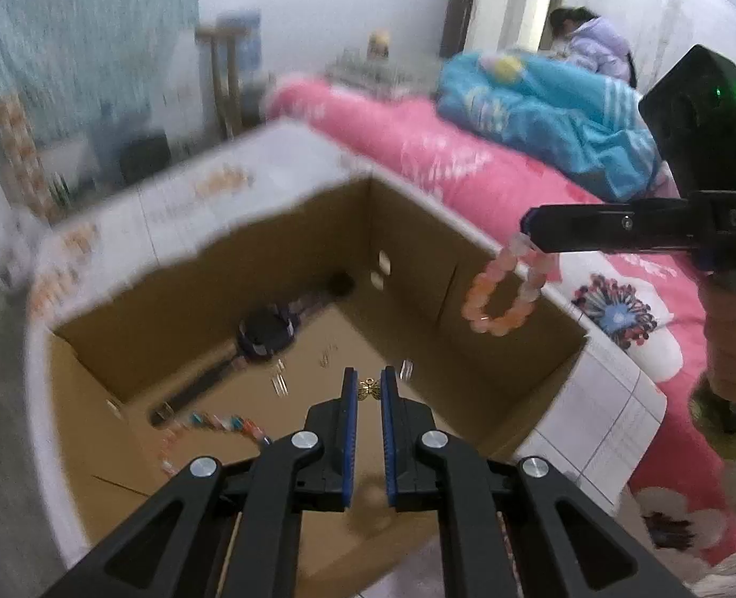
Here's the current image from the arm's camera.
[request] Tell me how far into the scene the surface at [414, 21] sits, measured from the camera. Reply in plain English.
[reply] Its depth is about 1.820 m.
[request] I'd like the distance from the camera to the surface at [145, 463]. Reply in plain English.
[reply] 0.197 m, roughly.
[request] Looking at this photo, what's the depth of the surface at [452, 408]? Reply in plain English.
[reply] 0.258 m.
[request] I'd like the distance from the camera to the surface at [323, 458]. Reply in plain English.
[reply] Estimated at 0.076 m.
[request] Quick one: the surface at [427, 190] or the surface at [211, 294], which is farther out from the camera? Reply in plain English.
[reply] The surface at [427, 190] lies farther out.
